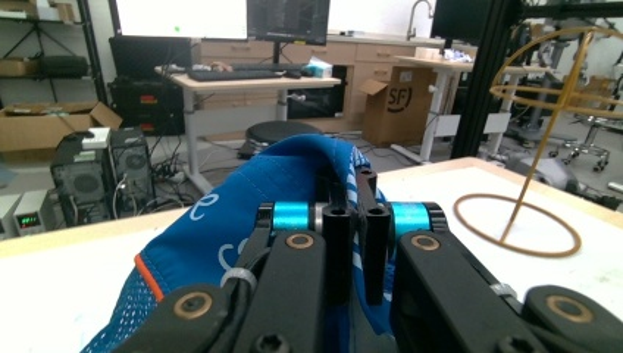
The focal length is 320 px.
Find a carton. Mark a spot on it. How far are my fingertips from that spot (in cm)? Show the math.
Where the fingertips would meet: at (340, 194), depth ≈ 11.2 cm
Carton: at (398, 99), depth ≈ 255.1 cm
Ahead = object depth − fingertip depth = 255.1 − 11.2 = 243.9 cm
Right of the fingertips ≈ 70.1 cm
Down from the fingertips ≈ -61.8 cm
Distance = √(ahead² + right² + down²) = √(243.9² + 70.1² + (-61.8)²) = 261.2 cm
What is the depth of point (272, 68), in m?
1.757
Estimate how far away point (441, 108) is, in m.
2.224
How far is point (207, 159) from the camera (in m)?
2.196
